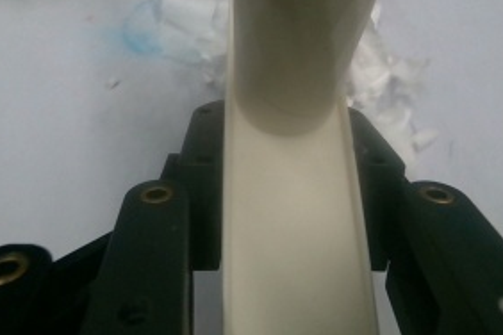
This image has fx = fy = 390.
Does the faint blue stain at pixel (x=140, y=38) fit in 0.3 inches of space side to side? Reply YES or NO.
NO
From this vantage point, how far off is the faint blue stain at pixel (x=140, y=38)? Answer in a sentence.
From the viewpoint of this photo, the faint blue stain at pixel (x=140, y=38) is 8.0 inches away.
